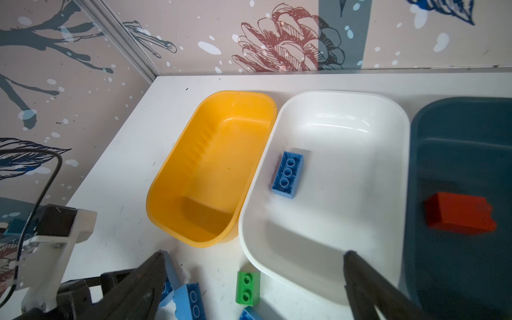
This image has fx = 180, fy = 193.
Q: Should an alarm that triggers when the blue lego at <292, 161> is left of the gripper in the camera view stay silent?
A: yes
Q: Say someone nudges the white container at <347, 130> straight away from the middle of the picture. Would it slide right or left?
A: right
